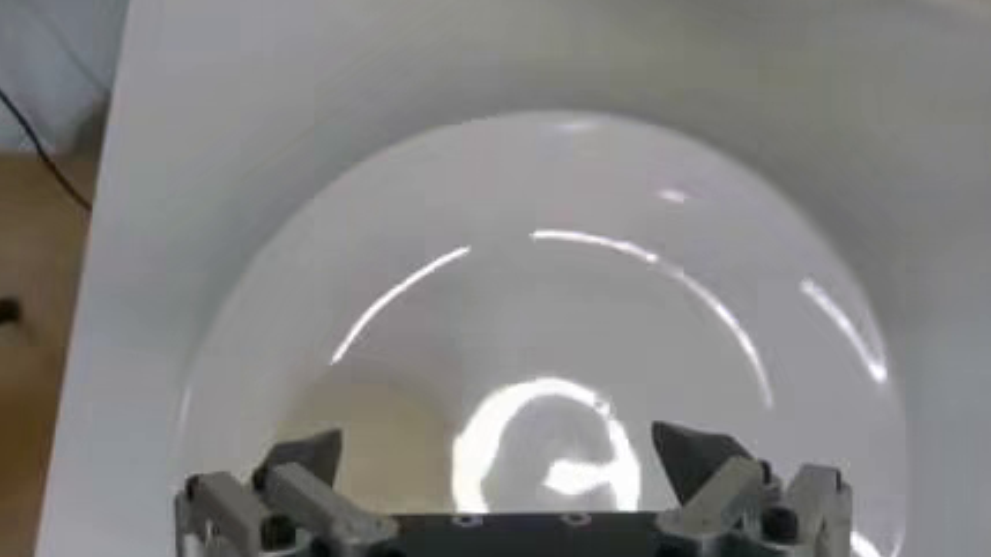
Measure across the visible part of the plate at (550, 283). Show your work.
Physical size ~ 28.6 cm
Edges: (262, 249), (904, 448)
Apparent size = sqrt((904 - 262)**2 + (448 - 249)**2) = 672 px
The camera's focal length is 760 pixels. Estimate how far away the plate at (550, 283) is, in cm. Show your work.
Distance from the camera = focal length * physical size / apparent size = 760 * 28.6 / 672 = 32.3 cm
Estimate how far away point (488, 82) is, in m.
0.330
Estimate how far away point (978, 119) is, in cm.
34.8
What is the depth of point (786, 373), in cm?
33.5
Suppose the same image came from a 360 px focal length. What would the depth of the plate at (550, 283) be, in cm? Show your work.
Distance from the camera = focal length * physical size / apparent size = 360 * 28.6 / 672 = 15.3 cm
